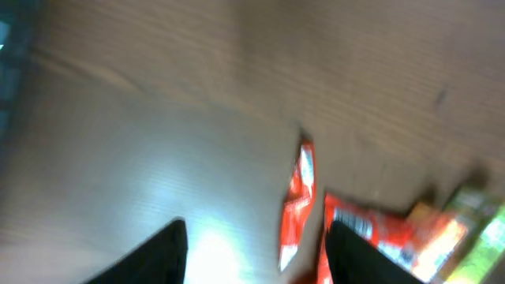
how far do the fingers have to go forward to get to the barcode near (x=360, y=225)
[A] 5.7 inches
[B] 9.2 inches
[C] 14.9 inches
[A]

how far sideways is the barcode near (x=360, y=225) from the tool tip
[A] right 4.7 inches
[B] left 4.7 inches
[A]

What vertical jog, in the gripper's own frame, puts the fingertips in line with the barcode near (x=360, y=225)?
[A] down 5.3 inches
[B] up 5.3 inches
[A]

